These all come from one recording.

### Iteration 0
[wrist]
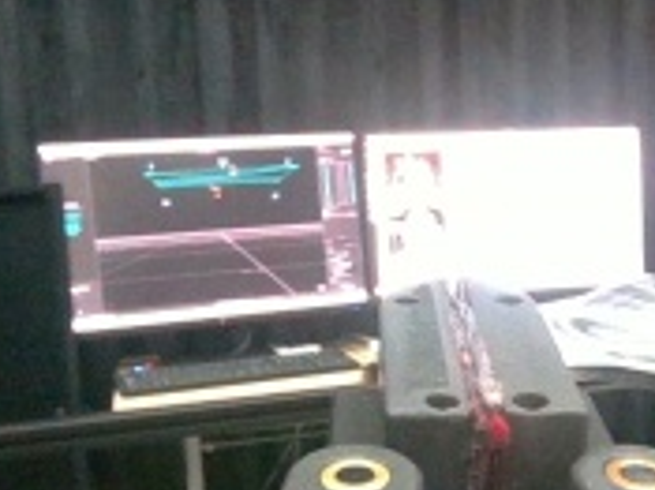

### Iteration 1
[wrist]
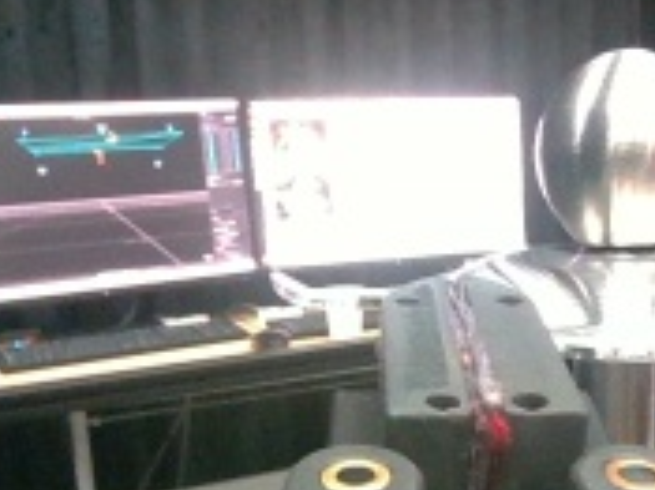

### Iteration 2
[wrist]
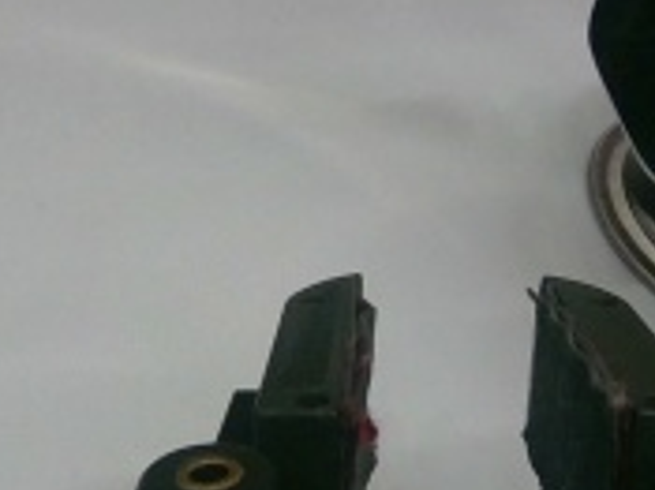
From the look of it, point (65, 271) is 0.2 m from the camera.
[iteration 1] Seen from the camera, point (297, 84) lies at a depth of 2.2 m.
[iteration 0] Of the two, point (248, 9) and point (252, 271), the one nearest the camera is point (252, 271).
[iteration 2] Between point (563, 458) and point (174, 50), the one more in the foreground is point (563, 458).
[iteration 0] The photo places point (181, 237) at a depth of 1.6 m.
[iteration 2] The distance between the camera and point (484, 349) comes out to 0.2 m.
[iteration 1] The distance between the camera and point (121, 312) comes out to 1.7 m.
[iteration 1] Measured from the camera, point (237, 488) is 1.7 m away.
